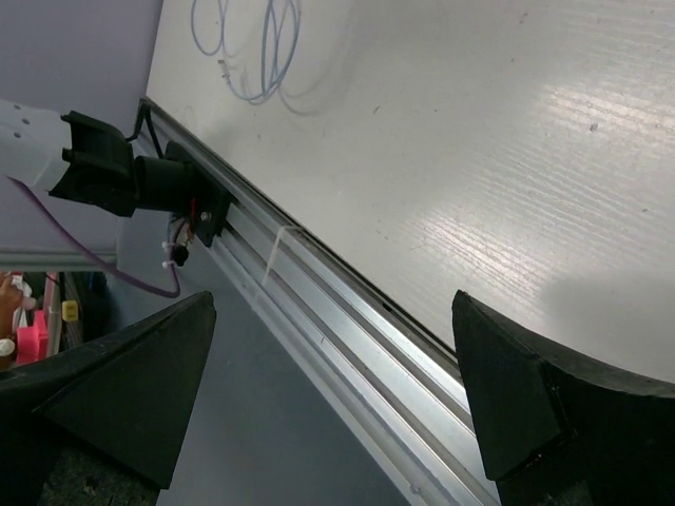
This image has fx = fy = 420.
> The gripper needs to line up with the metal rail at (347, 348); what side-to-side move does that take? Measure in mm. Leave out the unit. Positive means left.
-6
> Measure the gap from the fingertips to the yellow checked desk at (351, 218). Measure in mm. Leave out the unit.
no yellow checked desk in this image
